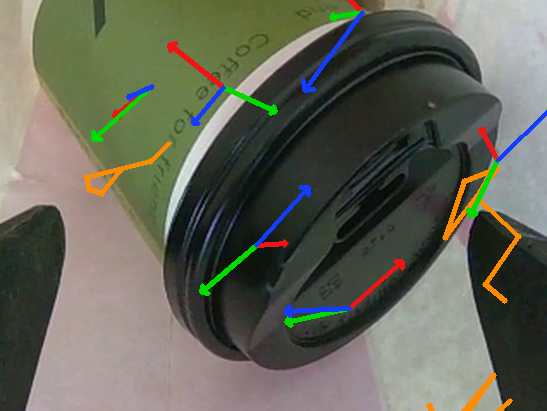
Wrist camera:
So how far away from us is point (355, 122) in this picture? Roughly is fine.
Somewhere near 123 mm.
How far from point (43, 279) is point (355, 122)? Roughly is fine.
About 71 mm.
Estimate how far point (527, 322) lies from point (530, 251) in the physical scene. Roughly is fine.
Around 12 mm.
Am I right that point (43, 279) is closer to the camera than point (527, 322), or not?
No
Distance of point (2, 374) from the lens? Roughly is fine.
The depth is 120 mm.
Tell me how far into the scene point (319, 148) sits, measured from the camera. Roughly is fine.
Depth: 122 mm.
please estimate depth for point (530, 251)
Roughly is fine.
Depth: 117 mm.
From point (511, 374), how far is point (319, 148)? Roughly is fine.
Just about 54 mm.
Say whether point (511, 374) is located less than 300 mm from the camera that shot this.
Yes
